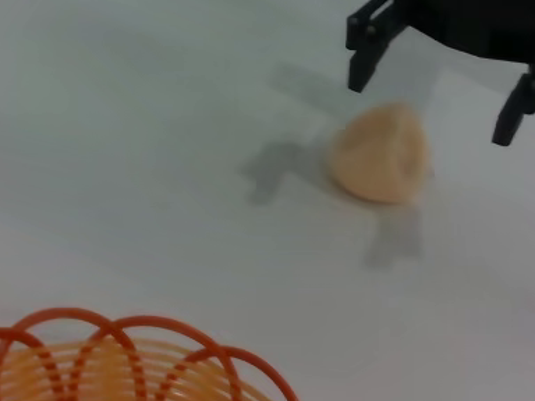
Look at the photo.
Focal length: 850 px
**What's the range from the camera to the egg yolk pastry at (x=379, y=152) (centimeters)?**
44.4cm

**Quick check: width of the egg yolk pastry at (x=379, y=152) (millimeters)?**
50mm

